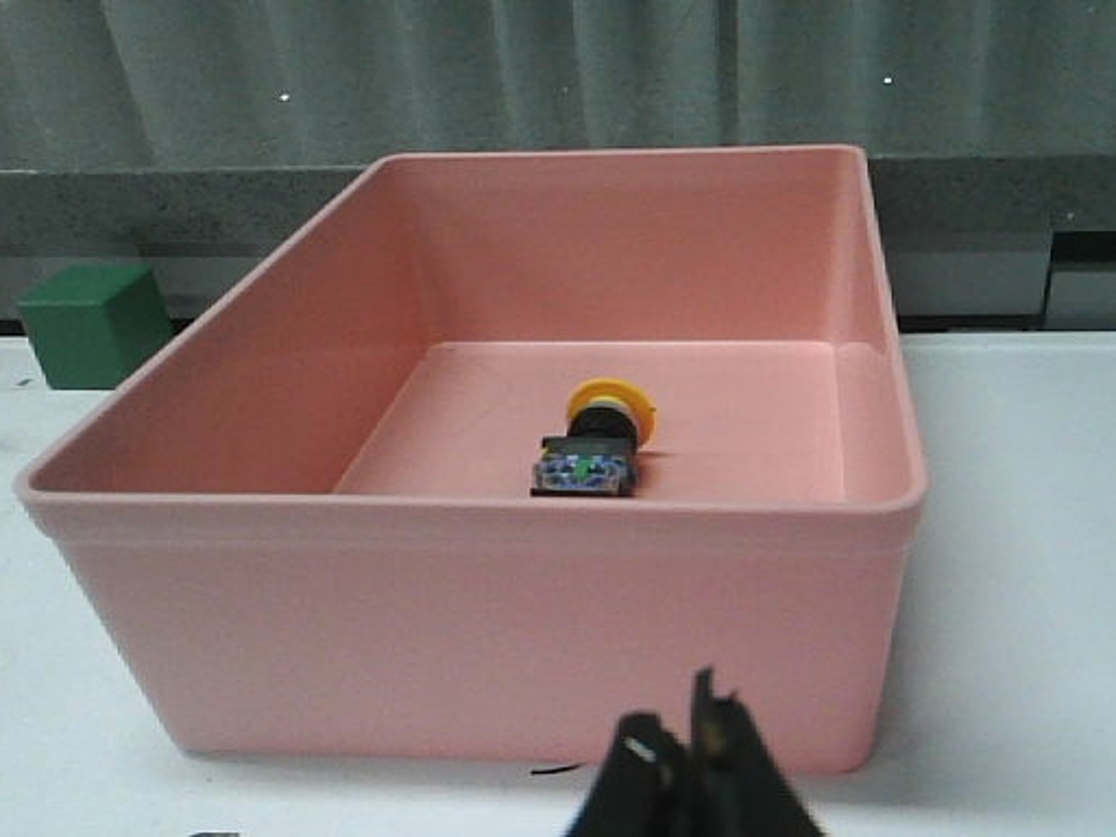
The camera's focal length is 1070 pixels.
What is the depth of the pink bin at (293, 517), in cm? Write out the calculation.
Actual span ≈ 24.0 cm
Opposite edges: (40, 458), (920, 458)
Span in pixels = 920 - 40 = 880 px
Distance = focal length * actual span / span in pixels = 1070 * 24.0 / 880 = 29.2 cm
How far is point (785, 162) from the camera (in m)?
0.520
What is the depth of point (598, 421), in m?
0.445
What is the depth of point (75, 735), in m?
0.354
